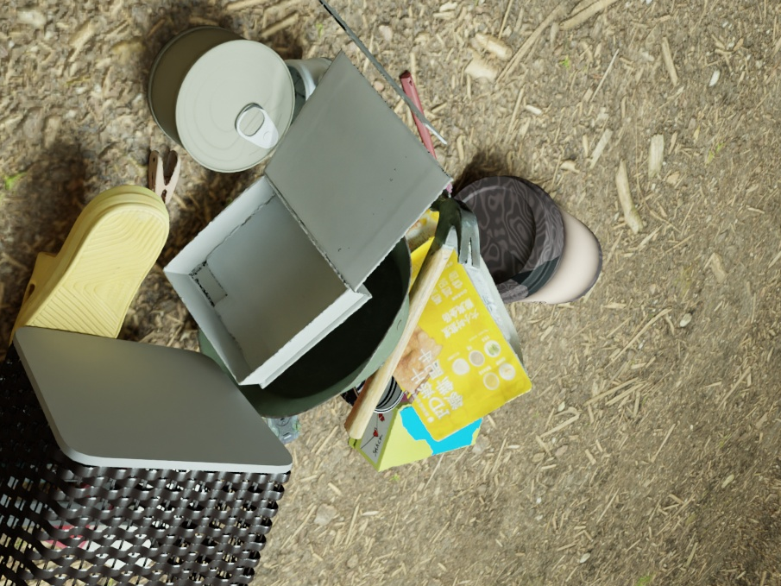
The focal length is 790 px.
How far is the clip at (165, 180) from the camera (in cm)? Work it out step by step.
Edge pixels: (166, 153), (166, 204)
Actual size across the view ≈ 5.4 cm
Size in the image = 204 − 153 = 51 px
Distance from the camera = focal length × actual size / size in the image = 790 × 5.4 / 51 = 83.6 cm
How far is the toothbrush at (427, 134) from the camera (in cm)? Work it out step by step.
Edge pixels: (403, 71), (449, 193)
Actual size across the view ≈ 16.4 cm
Size in the image = √((449 − 403)² + (193 − 71)²) = 130 px
Distance from the camera = focal length × actual size / size in the image = 790 × 16.4 / 130 = 99.7 cm
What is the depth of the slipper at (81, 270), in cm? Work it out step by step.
Edge pixels: (13, 334), (159, 197)
Actual size across the view ≈ 19.9 cm
Size in the image = √((159 − 13)² + (334 − 197)²) = 200 px
Distance from the camera = focal length × actual size / size in the image = 790 × 19.9 / 200 = 78.6 cm
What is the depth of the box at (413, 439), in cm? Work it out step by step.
Edge pixels: (359, 453), (480, 419)
Actual size across the view ≈ 19.7 cm
Size in the image = √((480 − 359)² + (453 − 419)²) = 126 px
Distance from the camera = focal length × actual size / size in the image = 790 × 19.7 / 126 = 123.5 cm
